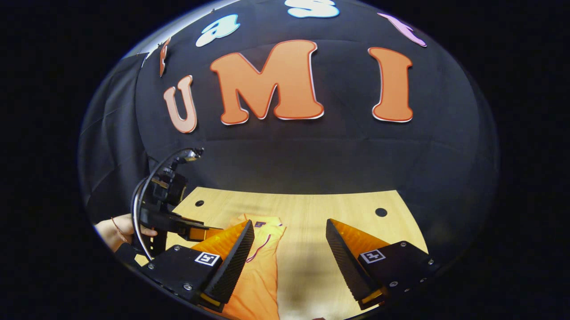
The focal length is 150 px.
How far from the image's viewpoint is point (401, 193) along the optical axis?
51.5 centimetres

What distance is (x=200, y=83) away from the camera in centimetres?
40.5

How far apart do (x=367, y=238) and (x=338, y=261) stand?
33 mm

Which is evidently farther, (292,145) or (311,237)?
(292,145)

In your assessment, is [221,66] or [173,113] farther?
[173,113]

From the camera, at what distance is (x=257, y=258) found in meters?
0.338

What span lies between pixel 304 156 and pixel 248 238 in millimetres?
427

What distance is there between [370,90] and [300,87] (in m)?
0.216

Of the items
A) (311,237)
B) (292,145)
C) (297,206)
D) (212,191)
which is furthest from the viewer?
(212,191)

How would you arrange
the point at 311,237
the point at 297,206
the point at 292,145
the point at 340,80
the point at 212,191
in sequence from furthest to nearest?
the point at 212,191 > the point at 297,206 > the point at 292,145 > the point at 311,237 > the point at 340,80

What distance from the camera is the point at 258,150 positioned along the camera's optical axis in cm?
54.5

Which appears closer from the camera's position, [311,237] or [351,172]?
[311,237]

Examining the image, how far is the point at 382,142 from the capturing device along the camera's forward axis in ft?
1.343

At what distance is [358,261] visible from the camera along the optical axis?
0.064 m

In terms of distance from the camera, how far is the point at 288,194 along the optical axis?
0.670m

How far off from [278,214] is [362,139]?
451 mm

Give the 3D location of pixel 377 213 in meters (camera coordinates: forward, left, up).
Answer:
(0.447, -0.362, -0.222)

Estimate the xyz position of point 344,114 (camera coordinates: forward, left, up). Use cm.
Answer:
(39.0, -18.2, 17.4)

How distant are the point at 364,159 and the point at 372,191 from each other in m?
0.219

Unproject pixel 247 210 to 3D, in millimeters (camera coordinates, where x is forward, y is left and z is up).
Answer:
(584, 166, -232)

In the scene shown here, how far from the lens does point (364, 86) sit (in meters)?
0.320

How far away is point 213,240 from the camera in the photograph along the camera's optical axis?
0.096 m

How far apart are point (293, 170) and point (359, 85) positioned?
42.9 centimetres
